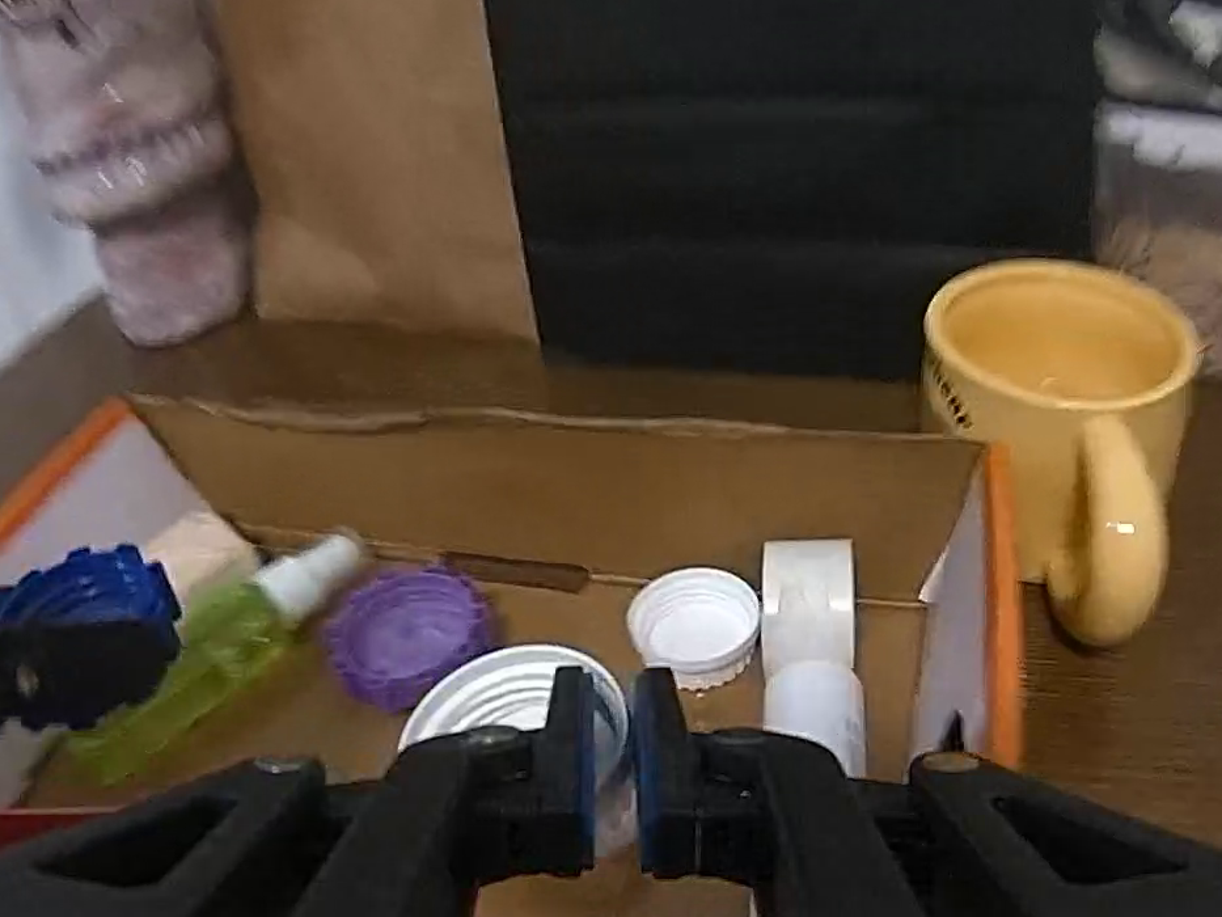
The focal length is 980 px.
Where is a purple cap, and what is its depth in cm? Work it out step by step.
Position in the image: (410, 637)
Edge pixels: (338, 679), (469, 582)
Span in pixels = √((469 - 338)² + (679 - 582)²) = 163 px
True span ≈ 5.4 cm
Depth = focal length · true span / span in pixels = 980 · 5.4 / 163 = 32.5 cm
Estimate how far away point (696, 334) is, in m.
0.45
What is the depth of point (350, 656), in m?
0.30
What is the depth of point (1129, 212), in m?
0.36
